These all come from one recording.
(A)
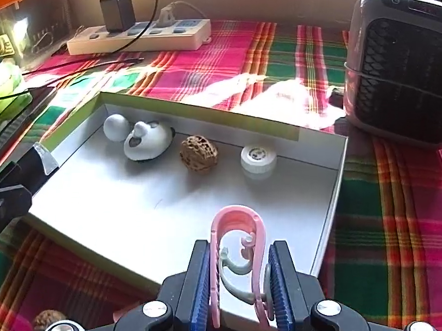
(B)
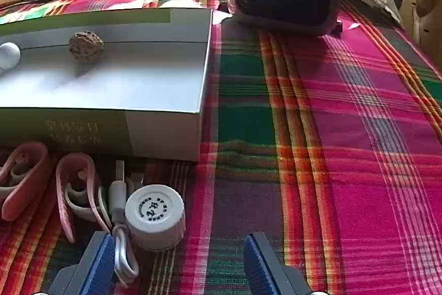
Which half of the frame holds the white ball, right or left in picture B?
Left
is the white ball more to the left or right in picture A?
Left
